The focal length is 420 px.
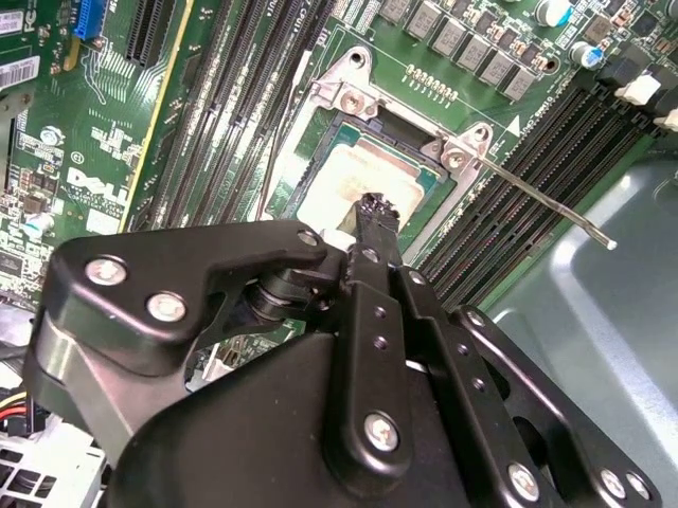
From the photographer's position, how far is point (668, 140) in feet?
0.526

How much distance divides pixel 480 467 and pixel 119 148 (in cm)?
16.9

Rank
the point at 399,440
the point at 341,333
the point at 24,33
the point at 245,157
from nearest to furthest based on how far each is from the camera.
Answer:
the point at 399,440
the point at 341,333
the point at 24,33
the point at 245,157

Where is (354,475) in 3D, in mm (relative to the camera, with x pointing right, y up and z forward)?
(2, -31, 58)

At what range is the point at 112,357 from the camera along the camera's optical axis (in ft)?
0.213

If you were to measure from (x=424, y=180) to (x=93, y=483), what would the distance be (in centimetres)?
24.0

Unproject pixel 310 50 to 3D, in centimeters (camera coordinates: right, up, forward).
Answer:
(-0.9, 7.1, 14.7)

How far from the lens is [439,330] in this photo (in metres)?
0.098

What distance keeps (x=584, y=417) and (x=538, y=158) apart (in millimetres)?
107

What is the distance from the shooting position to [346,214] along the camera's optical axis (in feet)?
0.561

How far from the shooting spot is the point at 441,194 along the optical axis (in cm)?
17.8

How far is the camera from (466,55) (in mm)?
141

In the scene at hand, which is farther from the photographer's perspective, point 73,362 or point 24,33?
point 24,33

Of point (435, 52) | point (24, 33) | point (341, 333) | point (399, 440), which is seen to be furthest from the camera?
point (435, 52)

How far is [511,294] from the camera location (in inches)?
8.10

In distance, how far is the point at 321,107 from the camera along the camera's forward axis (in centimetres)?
15.8

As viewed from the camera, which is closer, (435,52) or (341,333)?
(341,333)

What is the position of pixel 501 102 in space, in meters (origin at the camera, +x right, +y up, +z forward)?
(0.062, 0.056, 0.156)

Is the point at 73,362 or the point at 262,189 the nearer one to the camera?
the point at 73,362

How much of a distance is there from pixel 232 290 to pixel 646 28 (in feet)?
0.530

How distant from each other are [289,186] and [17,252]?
5.43 inches

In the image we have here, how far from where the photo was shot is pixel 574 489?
3.27 inches
